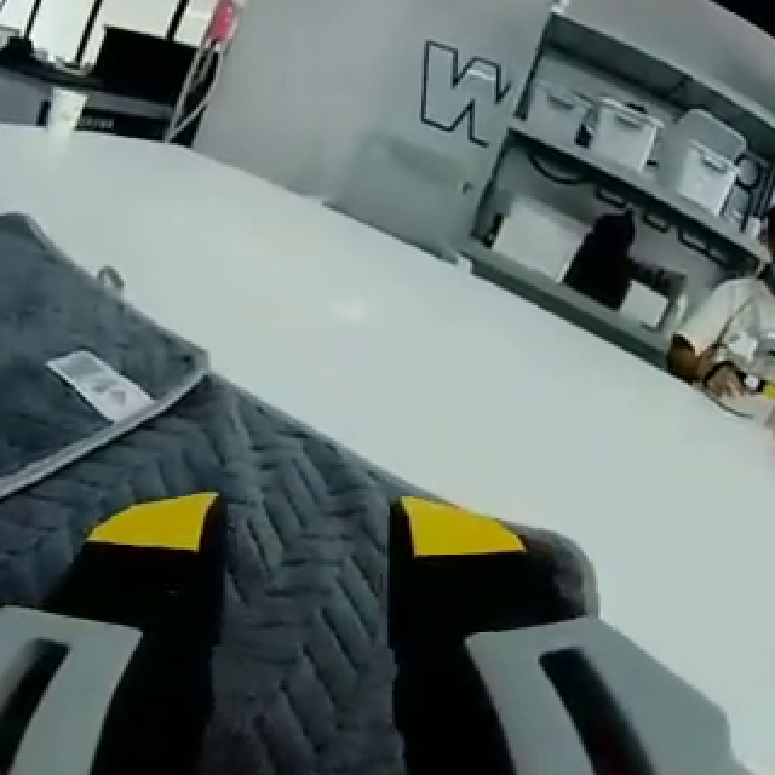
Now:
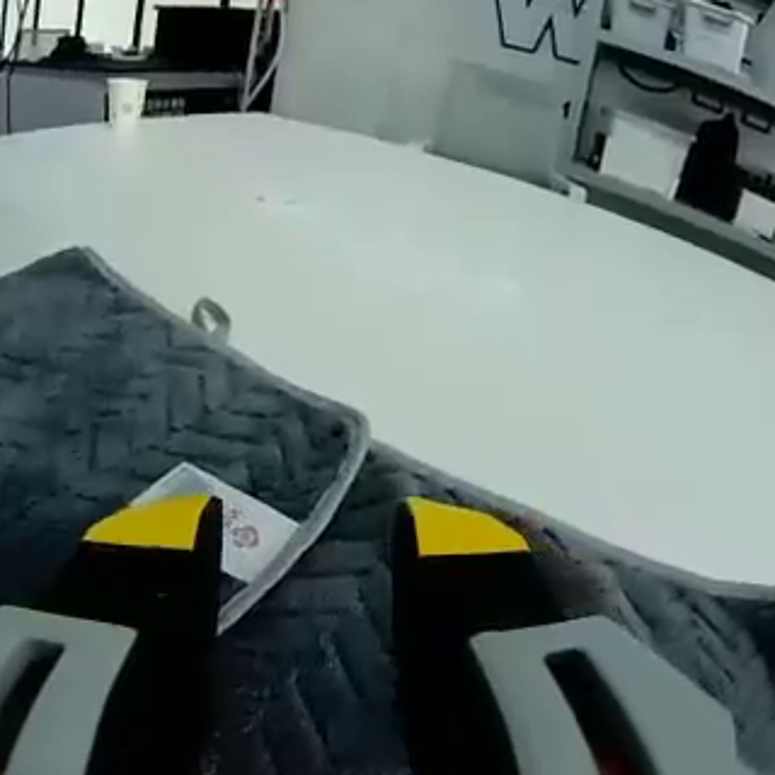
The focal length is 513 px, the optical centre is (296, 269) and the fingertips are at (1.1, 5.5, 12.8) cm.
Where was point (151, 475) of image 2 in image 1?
[59, 351]
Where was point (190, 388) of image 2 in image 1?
[87, 309]
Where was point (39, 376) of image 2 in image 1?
out of view
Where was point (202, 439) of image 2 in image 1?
[93, 340]
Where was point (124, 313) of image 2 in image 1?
[49, 263]
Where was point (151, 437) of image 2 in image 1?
[60, 331]
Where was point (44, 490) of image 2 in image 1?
out of view
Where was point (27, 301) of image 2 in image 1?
out of view
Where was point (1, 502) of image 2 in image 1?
out of view
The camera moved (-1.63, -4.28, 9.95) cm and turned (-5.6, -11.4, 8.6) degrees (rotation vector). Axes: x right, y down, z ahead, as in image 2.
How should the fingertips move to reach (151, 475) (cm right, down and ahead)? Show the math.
Match in image 1: (59, 351)
Lens distortion: large, but it has little effect on this depth
Corrected for the turn = (59, 351) rotated by (5.6, 11.4, -8.6) degrees = (186, 321)
Parallax in y = 321 - 475 = -154 px
Pixels from centre = 321 - 269 = 52 px
Depth = (focal length * move down - pixels from centre * move ahead) / parallax = (513 * (-4.28) - 52 * 9.95) / (-154) = (-2195.64 - 517.4) / (-154) = -2713.04 / (-154) = 17.6 cm
Right of the camera ≈ -5.5 cm
Down from the camera ≈ 7.8 cm
From the fingertips = (right, down, depth) - fingertips = (-5.5, 7.8, 17.6) - (1.1, 5.5, 12.8) = (-6.6, 2.3, 4.8) cm
Would closing now pinch that exact spot? no
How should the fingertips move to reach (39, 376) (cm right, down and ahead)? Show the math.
Match in image 1: out of view, so can't triangulate
Estimated depth ≈ 21.0 cm
Right of the camera ≈ -11.8 cm
Down from the camera ≈ 4.9 cm
From the fingertips = (right, down, depth) - fingertips = (-11.8, 4.9, 21.0) - (1.1, 5.5, 12.8) = (-12.9, -0.6, 8.2) cm
Would closing now pinch that exact spot? no
